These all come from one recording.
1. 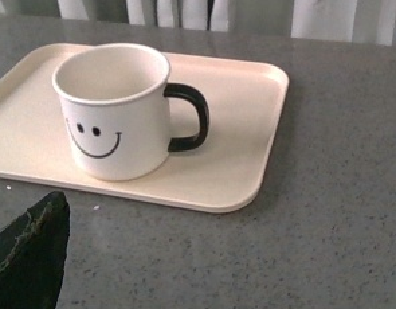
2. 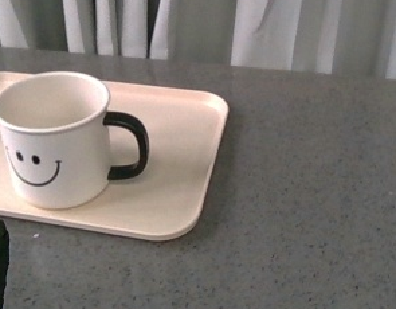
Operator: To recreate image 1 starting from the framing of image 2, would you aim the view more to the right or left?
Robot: left
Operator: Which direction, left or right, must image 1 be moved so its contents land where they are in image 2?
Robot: left
